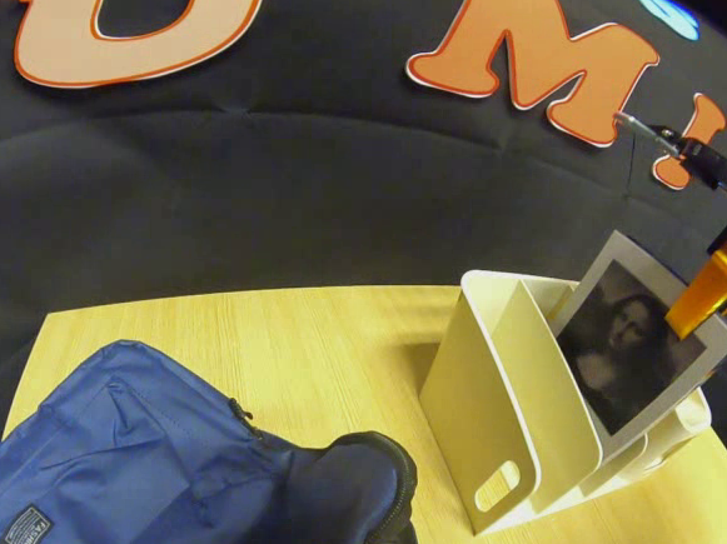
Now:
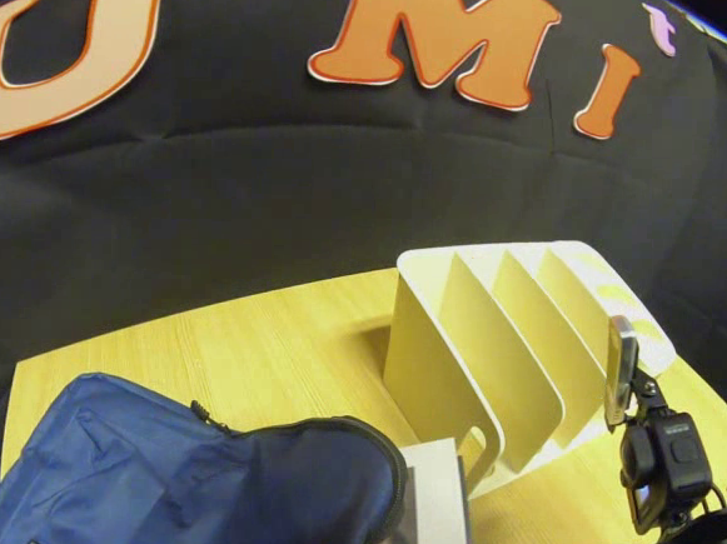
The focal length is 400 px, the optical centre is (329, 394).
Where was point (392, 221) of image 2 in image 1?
[455, 238]
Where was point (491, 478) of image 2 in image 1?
[513, 514]
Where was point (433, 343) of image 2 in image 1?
[483, 368]
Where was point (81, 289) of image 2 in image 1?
[130, 253]
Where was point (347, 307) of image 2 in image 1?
[394, 317]
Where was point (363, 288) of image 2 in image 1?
[413, 300]
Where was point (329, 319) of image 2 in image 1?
[374, 326]
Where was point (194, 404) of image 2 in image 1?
[232, 398]
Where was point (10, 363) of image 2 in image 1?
[41, 313]
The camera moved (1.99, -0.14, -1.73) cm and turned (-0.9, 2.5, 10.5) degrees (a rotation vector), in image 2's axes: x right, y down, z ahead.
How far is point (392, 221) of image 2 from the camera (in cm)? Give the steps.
Match in image 1: (455, 238)
Lens distortion: too large to triangulate
Estimated depth ≈ 57.1 cm
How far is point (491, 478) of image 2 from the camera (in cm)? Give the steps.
Match in image 1: (513, 514)
Lens distortion: too large to triangulate
Estimated depth ≈ 43.1 cm
